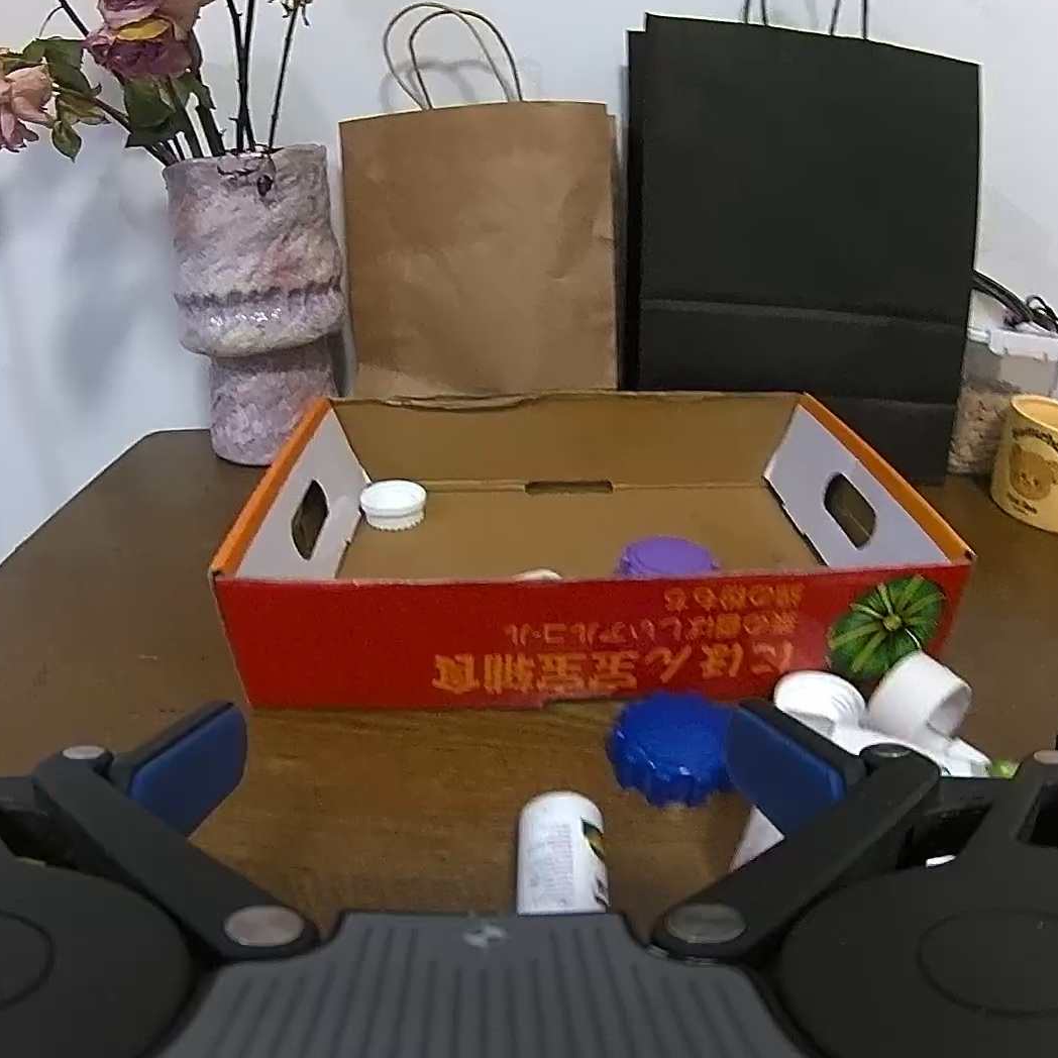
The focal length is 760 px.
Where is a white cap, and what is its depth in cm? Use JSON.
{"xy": [394, 506], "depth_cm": 47.2}
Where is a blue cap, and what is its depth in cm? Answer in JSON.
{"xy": [669, 746], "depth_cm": 27.9}
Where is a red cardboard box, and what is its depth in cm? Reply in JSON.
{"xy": [594, 645], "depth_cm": 30.6}
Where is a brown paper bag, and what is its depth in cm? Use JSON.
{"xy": [483, 251], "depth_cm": 53.5}
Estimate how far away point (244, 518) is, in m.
0.340
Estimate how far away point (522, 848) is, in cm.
23.6
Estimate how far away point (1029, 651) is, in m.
0.336
